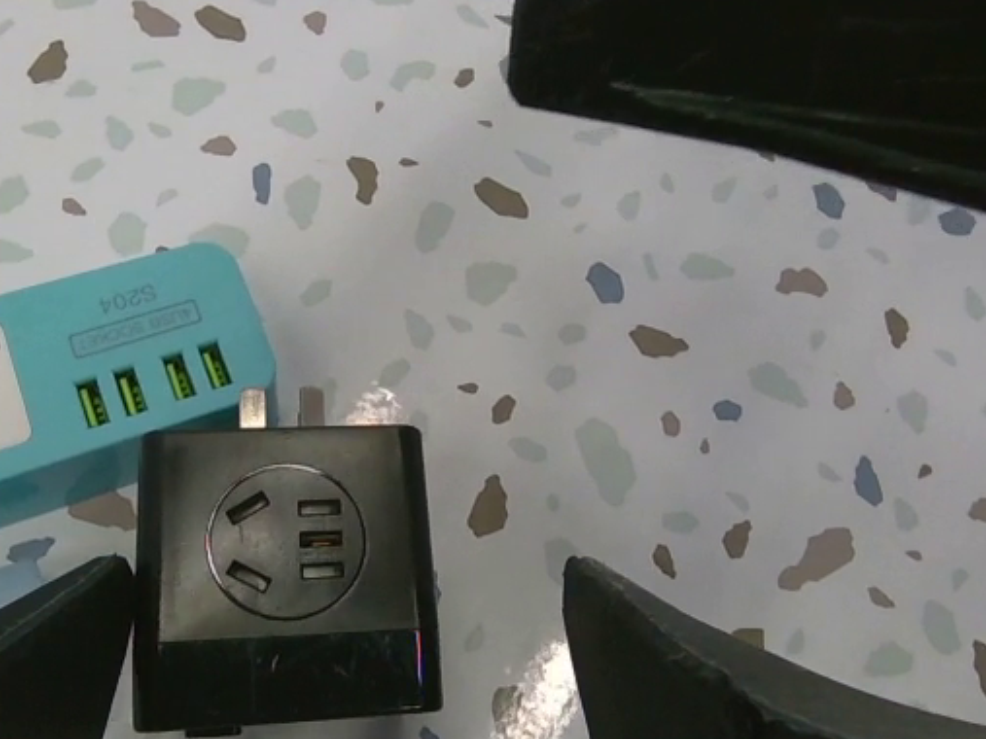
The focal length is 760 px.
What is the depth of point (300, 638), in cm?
14.0
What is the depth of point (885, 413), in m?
0.248
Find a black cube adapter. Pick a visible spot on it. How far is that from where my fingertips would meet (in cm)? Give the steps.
Where the fingertips would meet: at (345, 573), depth ≈ 14.8 cm
Black cube adapter: at (286, 576), depth ≈ 14.3 cm
Forward = object depth - fingertip depth = 14.3 - 14.8 = -0.5 cm
Right of the fingertips ≈ -1.1 cm
Down from the fingertips ≈ 0.0 cm
Distance = sqrt(forward^2 + right^2 + down^2) = sqrt((-0.5)^2 + (-1.1)^2 + 0.0^2) = 1.2 cm
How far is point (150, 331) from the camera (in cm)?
19.3
